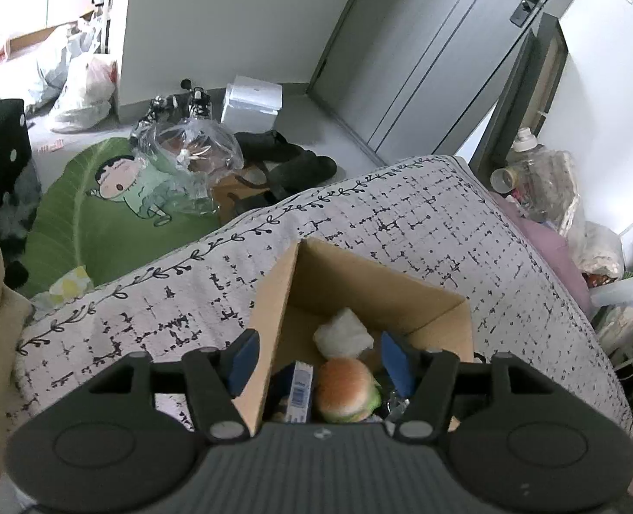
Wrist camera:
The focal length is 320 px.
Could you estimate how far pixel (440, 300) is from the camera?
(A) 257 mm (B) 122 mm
(A) 257 mm
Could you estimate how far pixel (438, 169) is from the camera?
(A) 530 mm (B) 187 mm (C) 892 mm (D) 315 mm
(A) 530 mm
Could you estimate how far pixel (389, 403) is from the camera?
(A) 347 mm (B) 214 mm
(B) 214 mm
